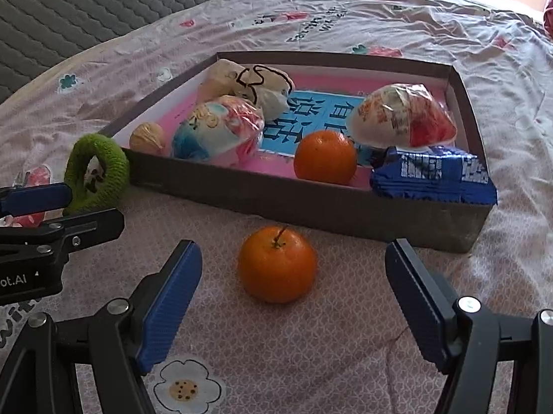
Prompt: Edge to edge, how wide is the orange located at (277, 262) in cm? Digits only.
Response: 3.7

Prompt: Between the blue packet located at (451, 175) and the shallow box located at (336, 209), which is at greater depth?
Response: shallow box

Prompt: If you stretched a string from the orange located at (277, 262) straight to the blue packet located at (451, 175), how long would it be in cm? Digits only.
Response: 9.4

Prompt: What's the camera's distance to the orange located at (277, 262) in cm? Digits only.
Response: 13.2

